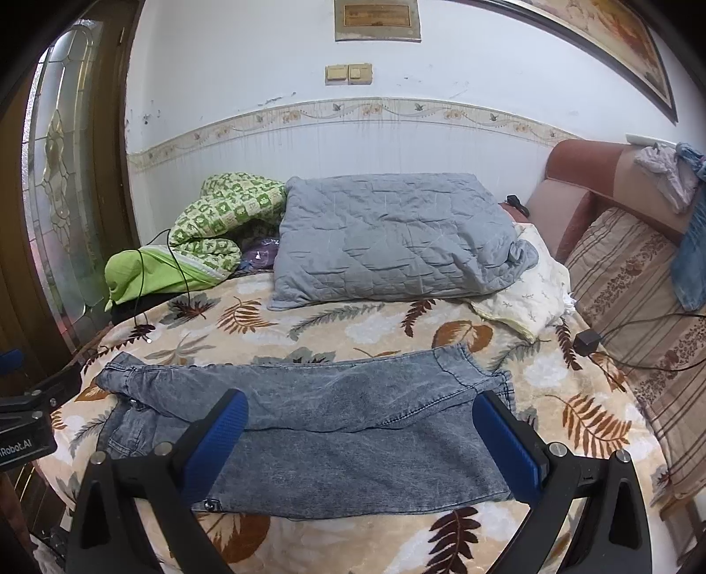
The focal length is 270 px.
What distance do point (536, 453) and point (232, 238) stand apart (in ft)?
2.88

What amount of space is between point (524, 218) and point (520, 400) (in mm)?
738

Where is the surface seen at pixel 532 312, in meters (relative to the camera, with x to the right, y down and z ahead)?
(0.373, 0.001, 0.496)

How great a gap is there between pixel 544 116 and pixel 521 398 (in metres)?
1.15

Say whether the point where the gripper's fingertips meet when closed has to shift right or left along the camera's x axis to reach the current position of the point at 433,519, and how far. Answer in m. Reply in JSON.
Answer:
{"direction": "right", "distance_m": 0.081}

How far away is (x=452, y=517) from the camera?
0.728 feet

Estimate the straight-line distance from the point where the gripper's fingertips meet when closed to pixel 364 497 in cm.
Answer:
20.1

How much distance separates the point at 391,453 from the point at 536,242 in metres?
0.63

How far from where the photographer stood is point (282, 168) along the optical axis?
2.971 feet

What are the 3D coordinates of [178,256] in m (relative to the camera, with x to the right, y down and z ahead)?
(-0.478, -0.147, 0.596)

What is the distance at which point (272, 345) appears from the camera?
0.51 m

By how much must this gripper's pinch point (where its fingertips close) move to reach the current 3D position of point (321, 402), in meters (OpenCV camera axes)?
(-0.048, 0.081, 0.211)

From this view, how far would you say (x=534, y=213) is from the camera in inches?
33.04

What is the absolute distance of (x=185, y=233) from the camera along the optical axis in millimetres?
622

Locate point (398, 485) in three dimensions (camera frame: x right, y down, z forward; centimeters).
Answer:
(4.5, 19.2, 25.4)

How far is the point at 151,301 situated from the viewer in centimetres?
56.8

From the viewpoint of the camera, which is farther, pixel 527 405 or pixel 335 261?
pixel 335 261

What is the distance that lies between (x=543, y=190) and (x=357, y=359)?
1.00 m

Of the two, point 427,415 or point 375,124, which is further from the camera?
point 375,124

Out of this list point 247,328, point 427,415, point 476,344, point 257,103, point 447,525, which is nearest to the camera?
point 447,525

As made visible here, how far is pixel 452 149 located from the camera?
0.84m

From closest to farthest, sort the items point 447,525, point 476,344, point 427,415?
point 447,525 < point 427,415 < point 476,344

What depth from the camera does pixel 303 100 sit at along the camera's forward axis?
770mm

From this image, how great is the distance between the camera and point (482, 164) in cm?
86.1

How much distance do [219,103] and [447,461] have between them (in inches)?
51.87

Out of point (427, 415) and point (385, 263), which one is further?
point (385, 263)

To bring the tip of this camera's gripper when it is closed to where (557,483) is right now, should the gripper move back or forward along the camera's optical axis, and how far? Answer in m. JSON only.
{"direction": "back", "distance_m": 0.081}
